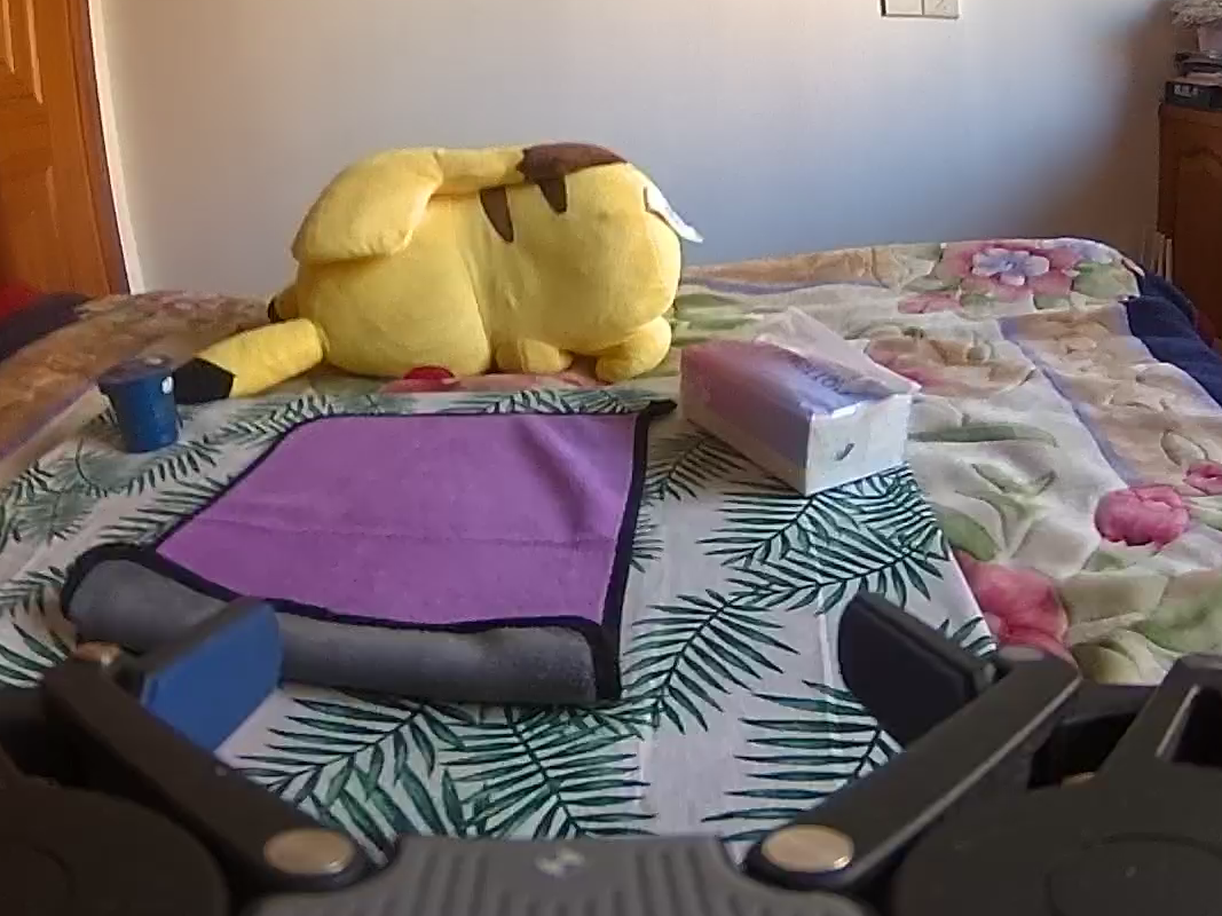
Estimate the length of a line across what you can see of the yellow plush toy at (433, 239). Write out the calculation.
True span ≈ 21.3 cm
Edges: (429, 149), (439, 366)
Apparent span = √((439 − 429)² + (366 − 149)²) = 217 px
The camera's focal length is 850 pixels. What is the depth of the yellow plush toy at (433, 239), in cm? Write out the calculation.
Distance from the camera = focal length × true span / apparent span = 850 × 21.3 / 217 = 83.4 cm
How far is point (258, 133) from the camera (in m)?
1.811
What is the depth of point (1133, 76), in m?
1.431
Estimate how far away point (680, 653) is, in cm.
37.3
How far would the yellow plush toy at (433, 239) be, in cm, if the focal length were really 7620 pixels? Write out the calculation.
Distance from the camera = focal length × true span / apparent span = 7620 × 21.3 / 217 = 748.0 cm
